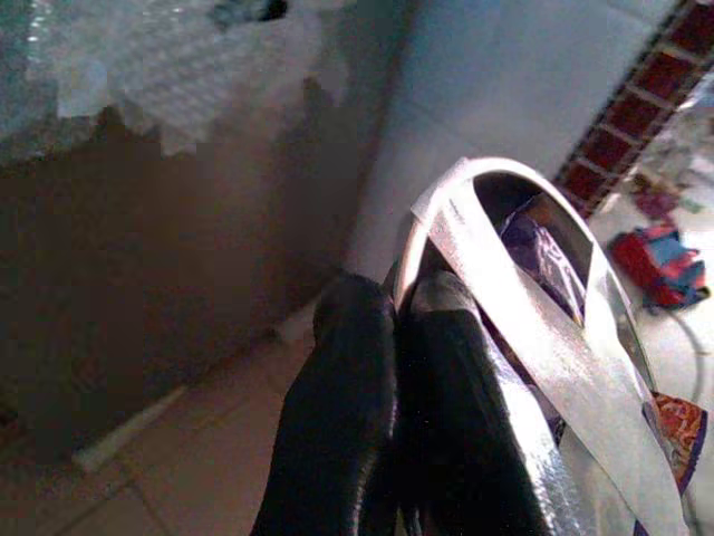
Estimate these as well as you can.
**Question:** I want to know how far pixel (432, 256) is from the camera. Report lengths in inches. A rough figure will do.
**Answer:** about 4 in

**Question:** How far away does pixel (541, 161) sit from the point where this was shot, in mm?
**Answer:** about 580 mm

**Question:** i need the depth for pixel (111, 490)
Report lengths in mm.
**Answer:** about 677 mm

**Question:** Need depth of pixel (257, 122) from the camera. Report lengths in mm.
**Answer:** about 442 mm

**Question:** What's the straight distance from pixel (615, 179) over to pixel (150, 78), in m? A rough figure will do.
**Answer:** about 0.50 m

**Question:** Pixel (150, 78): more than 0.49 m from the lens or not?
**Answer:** no

